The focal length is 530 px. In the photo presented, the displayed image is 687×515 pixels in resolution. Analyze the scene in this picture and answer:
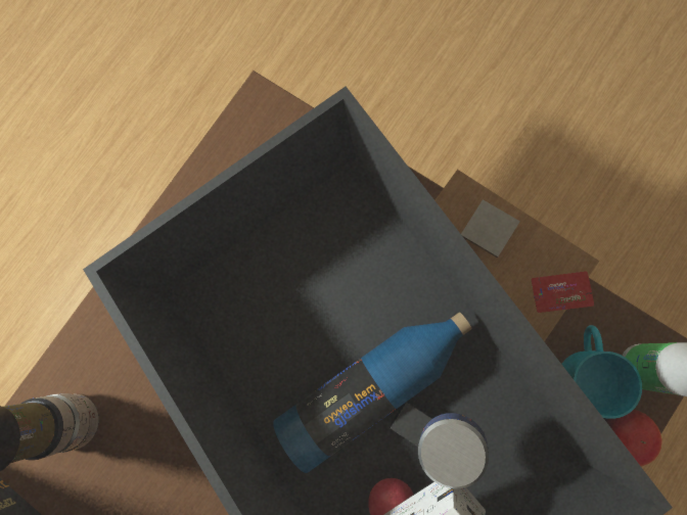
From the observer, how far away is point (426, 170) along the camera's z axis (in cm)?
161.8

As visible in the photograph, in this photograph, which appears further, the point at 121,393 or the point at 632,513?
the point at 121,393

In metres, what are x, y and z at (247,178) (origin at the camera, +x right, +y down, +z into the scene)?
(-0.125, -0.104, 0.698)

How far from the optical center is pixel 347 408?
0.730 m

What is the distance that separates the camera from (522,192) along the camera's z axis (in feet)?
5.175

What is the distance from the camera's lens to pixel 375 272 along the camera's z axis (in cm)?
84.7

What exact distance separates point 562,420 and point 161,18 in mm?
1743

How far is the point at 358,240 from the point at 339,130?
0.191 m

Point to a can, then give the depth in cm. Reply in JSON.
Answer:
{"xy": [453, 451], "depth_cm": 64.7}

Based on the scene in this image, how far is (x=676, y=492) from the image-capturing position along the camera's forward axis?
1.401 m

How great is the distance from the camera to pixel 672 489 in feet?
4.604

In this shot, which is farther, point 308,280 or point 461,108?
point 461,108

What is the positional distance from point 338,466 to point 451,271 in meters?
0.339

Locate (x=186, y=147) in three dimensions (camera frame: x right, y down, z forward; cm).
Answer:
(-50.1, -35.1, 170.8)

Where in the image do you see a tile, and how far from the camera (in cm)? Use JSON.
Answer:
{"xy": [490, 228], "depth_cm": 83.4}

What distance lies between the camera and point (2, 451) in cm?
61.3

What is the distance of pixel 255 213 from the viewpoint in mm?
814

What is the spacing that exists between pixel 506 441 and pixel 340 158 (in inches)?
19.51

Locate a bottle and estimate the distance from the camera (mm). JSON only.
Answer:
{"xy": [367, 391], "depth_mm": 731}
